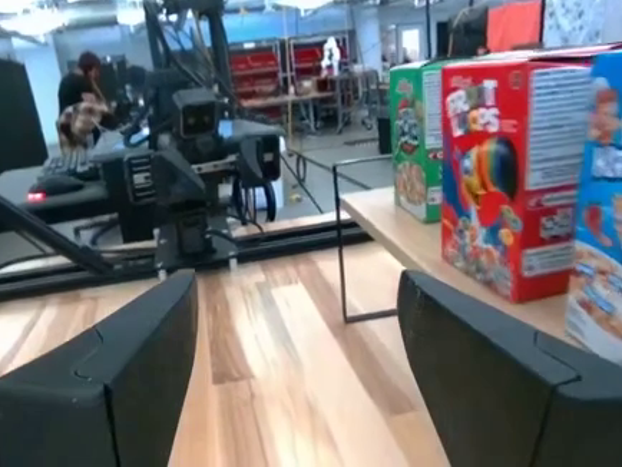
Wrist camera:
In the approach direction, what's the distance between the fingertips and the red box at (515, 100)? 6.1 inches
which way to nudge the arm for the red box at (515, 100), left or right right
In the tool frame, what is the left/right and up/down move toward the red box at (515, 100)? right: 4.9 inches and up: 1.0 inches
